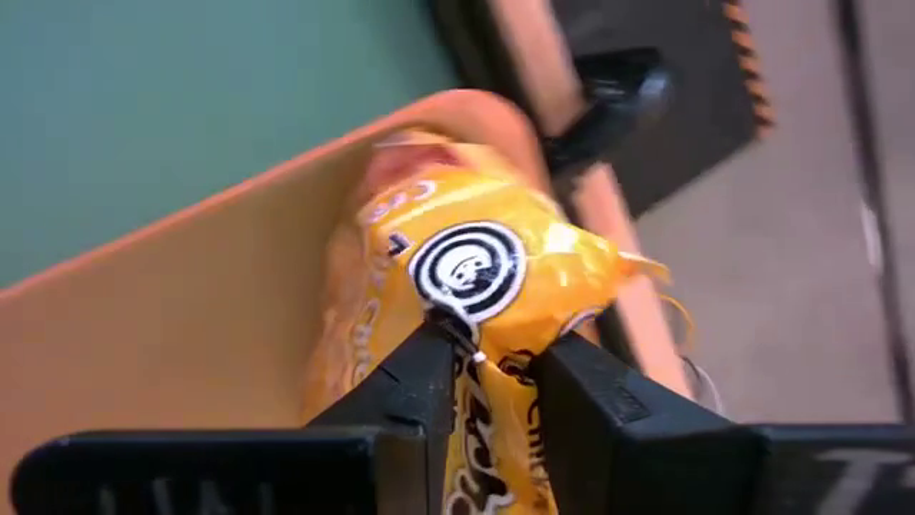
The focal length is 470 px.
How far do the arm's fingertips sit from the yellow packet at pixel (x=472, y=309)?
about 23 mm

